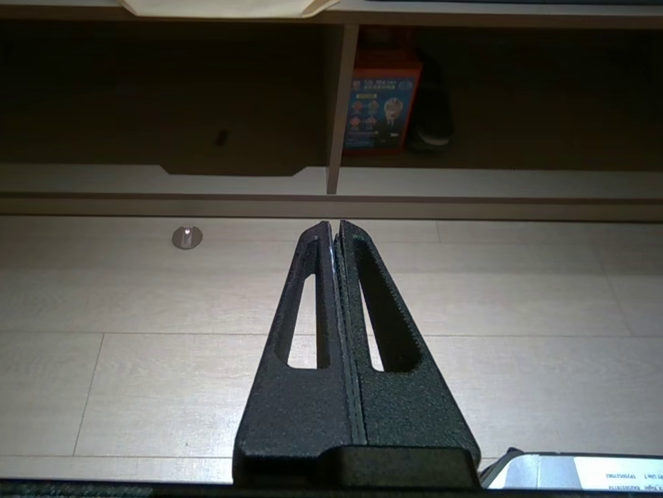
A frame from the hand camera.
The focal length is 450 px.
depth reading for the spot at [135, 402]	68.6 centimeters
the spot at [219, 246] vs the spot at [518, 121] closest	The spot at [219, 246]
measured depth of the spot at [16, 233]	82.8 centimeters
depth at the spot at [133, 314]	76.4 centimeters
